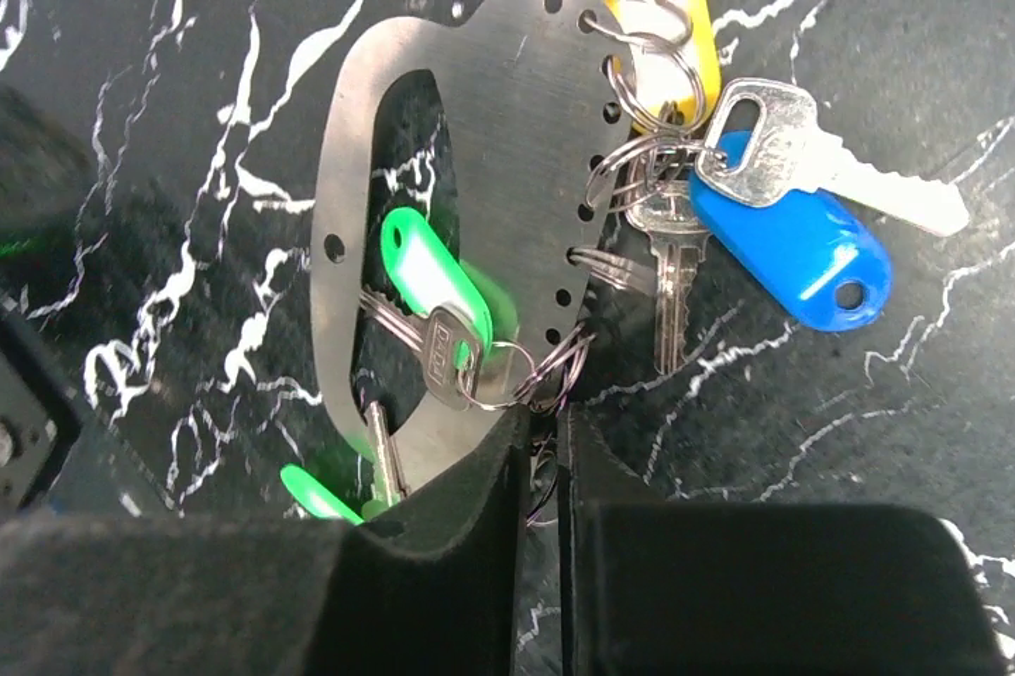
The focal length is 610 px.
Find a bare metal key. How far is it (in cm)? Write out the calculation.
Position in the image: (797, 158)
Endpoints: (710, 125), (968, 210)
Apparent size = sqrt((968 - 710)**2 + (210 - 125)**2) = 272 px
True size ~ 5.3 cm
Distance = focal length * true size / apparent size = 610 * 5.3 / 272 = 11.9 cm
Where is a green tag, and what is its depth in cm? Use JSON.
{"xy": [427, 275], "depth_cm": 15.9}
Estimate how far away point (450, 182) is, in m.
0.157
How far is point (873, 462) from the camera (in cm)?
13.3
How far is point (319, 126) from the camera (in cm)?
16.8
